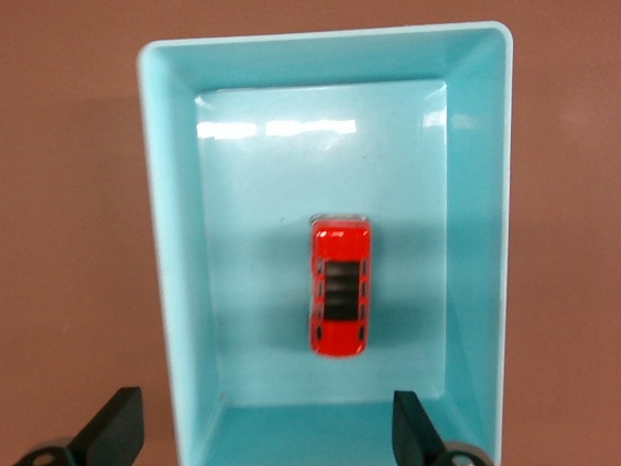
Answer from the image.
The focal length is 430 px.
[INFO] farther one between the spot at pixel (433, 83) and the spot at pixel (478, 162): the spot at pixel (433, 83)
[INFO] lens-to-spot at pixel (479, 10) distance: 37.3 cm
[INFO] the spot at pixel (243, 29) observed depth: 37.4 cm
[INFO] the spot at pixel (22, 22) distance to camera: 37.1 cm
